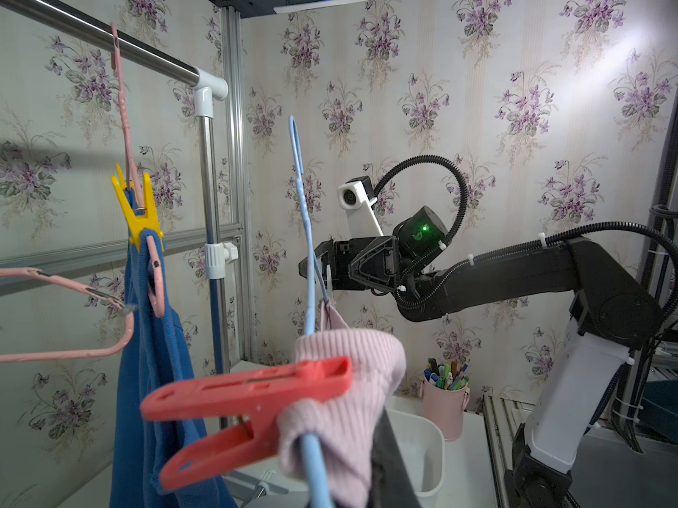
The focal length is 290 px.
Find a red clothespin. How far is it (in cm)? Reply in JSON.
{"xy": [254, 394], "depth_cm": 7.3}
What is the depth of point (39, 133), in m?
0.460
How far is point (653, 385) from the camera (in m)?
0.659
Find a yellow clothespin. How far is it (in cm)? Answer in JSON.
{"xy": [144, 221], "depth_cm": 20.7}
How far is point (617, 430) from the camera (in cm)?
64.8
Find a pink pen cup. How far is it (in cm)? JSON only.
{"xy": [443, 403], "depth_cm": 60.7}
